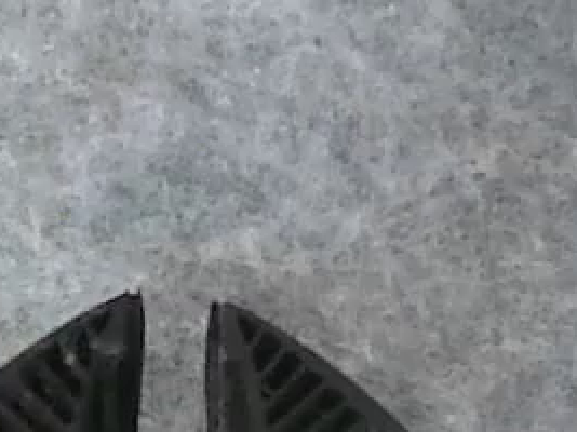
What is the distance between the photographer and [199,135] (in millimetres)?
140

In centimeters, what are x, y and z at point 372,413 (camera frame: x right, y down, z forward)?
(0.9, 2.2, 10.9)

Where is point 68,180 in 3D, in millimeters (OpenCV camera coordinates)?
(-31, -5, 137)

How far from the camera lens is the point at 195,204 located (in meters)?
0.14

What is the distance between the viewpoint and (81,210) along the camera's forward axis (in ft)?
0.45

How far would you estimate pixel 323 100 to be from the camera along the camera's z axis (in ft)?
0.47

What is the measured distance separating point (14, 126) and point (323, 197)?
4.5 cm

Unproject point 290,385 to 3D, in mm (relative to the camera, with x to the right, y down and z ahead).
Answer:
(0, 20, 113)

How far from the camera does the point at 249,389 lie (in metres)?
0.11

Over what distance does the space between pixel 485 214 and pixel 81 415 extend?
68 mm

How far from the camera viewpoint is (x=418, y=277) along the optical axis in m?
0.14

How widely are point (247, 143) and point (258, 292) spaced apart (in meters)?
0.02

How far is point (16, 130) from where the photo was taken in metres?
0.14

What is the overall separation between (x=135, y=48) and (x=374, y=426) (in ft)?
0.21

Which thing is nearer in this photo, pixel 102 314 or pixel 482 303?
pixel 102 314

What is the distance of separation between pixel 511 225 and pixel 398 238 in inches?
0.67

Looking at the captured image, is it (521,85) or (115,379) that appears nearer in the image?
(115,379)

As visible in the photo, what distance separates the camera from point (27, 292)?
0.14 meters

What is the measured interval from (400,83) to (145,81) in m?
0.04

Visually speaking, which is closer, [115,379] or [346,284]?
[115,379]

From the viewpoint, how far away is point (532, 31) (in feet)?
0.48
